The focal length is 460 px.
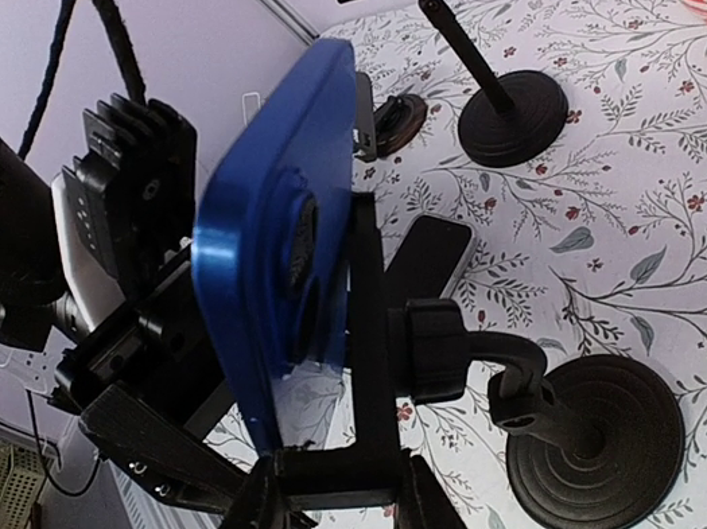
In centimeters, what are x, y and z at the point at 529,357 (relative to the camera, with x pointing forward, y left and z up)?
(14.5, -5.9, -3.1)

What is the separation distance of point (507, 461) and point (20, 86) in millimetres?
857

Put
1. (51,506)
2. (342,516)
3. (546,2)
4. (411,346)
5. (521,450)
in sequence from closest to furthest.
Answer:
(411,346)
(521,450)
(342,516)
(546,2)
(51,506)

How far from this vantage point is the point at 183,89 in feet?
2.571

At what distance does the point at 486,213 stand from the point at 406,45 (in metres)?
0.355

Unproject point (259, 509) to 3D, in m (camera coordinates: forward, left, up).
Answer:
(0.070, 0.016, -0.042)

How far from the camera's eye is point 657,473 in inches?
7.80

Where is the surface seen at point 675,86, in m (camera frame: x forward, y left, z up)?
(0.296, -0.269, 0.142)

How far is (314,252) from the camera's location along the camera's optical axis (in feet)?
0.304

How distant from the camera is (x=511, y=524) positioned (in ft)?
0.807

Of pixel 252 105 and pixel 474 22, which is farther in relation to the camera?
pixel 252 105

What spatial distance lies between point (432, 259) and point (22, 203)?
30.3 cm

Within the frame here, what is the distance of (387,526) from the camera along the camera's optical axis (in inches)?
10.64

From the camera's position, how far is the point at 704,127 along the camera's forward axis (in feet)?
0.875

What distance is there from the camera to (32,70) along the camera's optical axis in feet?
1.974

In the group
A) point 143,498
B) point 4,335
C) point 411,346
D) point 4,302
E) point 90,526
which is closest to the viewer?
point 411,346

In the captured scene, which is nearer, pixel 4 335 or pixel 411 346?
pixel 411 346

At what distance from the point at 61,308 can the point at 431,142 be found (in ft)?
1.275

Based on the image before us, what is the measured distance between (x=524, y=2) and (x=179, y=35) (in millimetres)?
615

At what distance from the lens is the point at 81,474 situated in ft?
2.102

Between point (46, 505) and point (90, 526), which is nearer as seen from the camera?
point (90, 526)

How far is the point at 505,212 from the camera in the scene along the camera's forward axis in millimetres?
365

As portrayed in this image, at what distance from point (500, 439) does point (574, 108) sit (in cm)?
28.4
